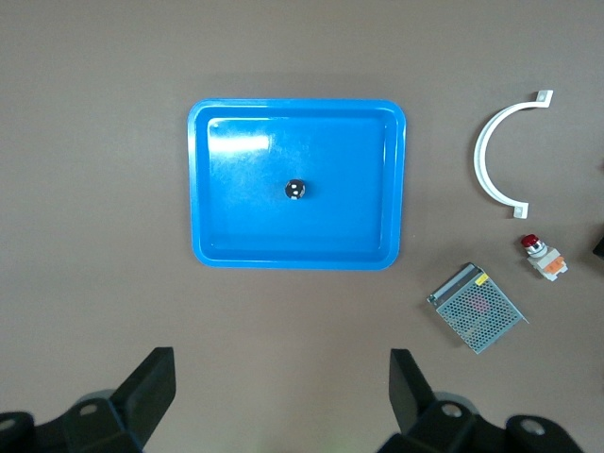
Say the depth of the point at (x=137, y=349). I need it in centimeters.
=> 66.0cm
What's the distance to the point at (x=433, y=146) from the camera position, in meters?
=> 0.587m
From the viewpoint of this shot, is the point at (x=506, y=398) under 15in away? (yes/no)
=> no
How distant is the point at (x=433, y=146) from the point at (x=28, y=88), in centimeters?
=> 65.6cm
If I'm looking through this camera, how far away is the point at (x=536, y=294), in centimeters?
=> 63.0cm
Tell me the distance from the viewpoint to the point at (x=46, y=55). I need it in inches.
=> 22.5in
